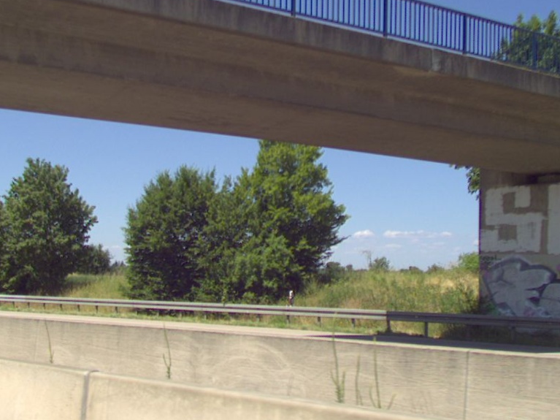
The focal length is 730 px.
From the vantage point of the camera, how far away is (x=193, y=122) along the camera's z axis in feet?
56.9

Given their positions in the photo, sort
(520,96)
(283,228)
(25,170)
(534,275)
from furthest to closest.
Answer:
(25,170) > (283,228) > (534,275) > (520,96)

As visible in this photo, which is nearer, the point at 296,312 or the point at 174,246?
the point at 296,312

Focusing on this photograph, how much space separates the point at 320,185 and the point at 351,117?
16463 mm

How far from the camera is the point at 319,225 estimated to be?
108 feet

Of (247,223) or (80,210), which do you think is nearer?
(247,223)

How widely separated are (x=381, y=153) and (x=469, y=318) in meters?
5.64

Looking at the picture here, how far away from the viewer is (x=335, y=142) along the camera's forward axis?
20.0m

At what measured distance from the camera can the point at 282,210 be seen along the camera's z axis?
1300 inches

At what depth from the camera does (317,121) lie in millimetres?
17663

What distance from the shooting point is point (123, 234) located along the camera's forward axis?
35445 mm

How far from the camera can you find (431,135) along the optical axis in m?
19.4

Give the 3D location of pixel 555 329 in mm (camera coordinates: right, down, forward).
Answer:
(7619, 3261, 21094)

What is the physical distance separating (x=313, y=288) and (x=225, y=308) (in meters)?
5.75

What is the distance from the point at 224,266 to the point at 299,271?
3485 mm

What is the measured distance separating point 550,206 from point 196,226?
57.6 ft

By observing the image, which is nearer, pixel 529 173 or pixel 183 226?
pixel 529 173

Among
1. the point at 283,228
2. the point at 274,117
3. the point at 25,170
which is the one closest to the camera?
the point at 274,117

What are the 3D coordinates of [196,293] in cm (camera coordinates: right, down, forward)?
(-397, 381, 3395)

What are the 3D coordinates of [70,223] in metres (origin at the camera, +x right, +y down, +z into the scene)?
(-13.21, 0.82, 44.73)

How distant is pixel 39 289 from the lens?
4420 cm

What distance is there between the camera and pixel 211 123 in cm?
1763

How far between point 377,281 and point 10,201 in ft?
80.5
